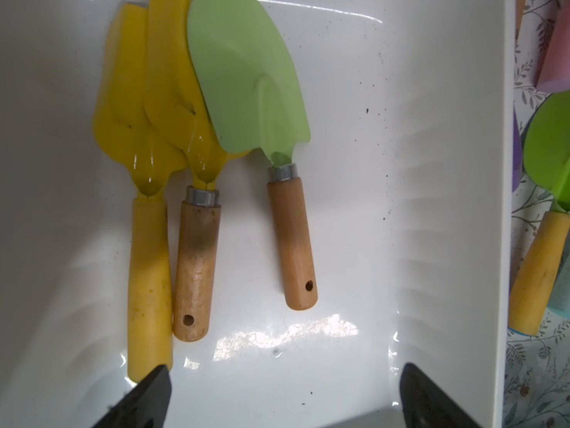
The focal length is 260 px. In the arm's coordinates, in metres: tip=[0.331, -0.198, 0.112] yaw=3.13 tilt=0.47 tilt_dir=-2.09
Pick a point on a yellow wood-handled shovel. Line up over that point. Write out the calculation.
Yellow wood-handled shovel: pixel (196, 259)
Spot straight below the gripper: (254, 299)
Offset right in the picture: about -0.034 m
Offset up in the picture: about 0.033 m
Picture right, in the arm's axes = (cos(yaw), sin(yaw)) = (cos(3.13), sin(3.13)) = (-1.000, 0.012)
Picture up, in the arm's axes = (-sin(yaw), cos(yaw)) = (-0.012, -1.000)
Move = offset right * picture right + offset up * picture up = -0.034 * (-1.000, 0.012) + 0.033 * (-0.012, -1.000) = (0.034, -0.033) m
Goal = tip + move = (0.331, -0.198) + (0.034, -0.033) = (0.365, -0.231) m
Length of the move = sqrt(0.034^2 + (-0.033)^2) = 0.047 m
Lined up before moving (within 0.02 m)? 0.047 >= 0.02, so no
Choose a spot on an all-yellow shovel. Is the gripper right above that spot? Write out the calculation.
All-yellow shovel: pixel (147, 281)
Spot straight below the gripper: (254, 299)
Offset right in the picture: about -0.060 m
Offset up in the picture: about 0.022 m
Picture right, in the arm's axes = (cos(yaw), sin(yaw)) = (cos(3.13), sin(3.13)) = (-1.000, 0.012)
Picture up, in the arm's axes = (-sin(yaw), cos(yaw)) = (-0.012, -1.000)
Move = offset right * picture right + offset up * picture up = -0.060 * (-1.000, 0.012) + 0.022 * (-0.012, -1.000) = (0.060, -0.023) m
Goal = tip + move = (0.331, -0.198) + (0.060, -0.023) = (0.391, -0.221) m
Length of the move = sqrt(0.060^2 + (-0.023)^2) = 0.064 m
Lined up (within 0.02 m)? 0.064 >= 0.02, so no
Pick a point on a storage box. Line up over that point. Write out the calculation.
Storage box: pixel (355, 239)
Spot straight below the gripper: (254, 299)
Offset right in the picture: about 0.077 m
Offset up in the picture: about 0.037 m
Picture right, in the arm's axes = (cos(yaw), sin(yaw)) = (cos(3.13), sin(3.13)) = (-1.000, 0.012)
Picture up, in the arm's axes = (-sin(yaw), cos(yaw)) = (-0.012, -1.000)
Move = offset right * picture right + offset up * picture up = 0.077 * (-1.000, 0.012) + 0.037 * (-0.012, -1.000) = (-0.077, -0.036) m
Goal = tip + move = (0.331, -0.198) + (-0.077, -0.036) = (0.254, -0.234) m
Length of the move = sqrt((-0.077)^2 + (-0.036)^2) = 0.085 m
Lined up before moving (within 0.02 m)? 0.085 >= 0.02, so no
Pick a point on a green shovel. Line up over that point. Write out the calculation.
Green shovel: pixel (245, 79)
Spot straight below the gripper: (254, 299)
Offset right in the picture: about -0.006 m
Offset up in the picture: about 0.125 m
Picture right, in the arm's axes = (cos(yaw), sin(yaw)) = (cos(3.13), sin(3.13)) = (-1.000, 0.012)
Picture up, in the arm's axes = (-sin(yaw), cos(yaw)) = (-0.012, -1.000)
Move = offset right * picture right + offset up * picture up = -0.006 * (-1.000, 0.012) + 0.125 * (-0.012, -1.000) = (0.005, -0.125) m
Goal = tip + move = (0.331, -0.198) + (0.005, -0.125) = (0.336, -0.323) m
Length of the move = sqrt(0.005^2 + (-0.125)^2) = 0.125 m
Lined up before moving (within 0.02 m)? 0.125 >= 0.02, so no
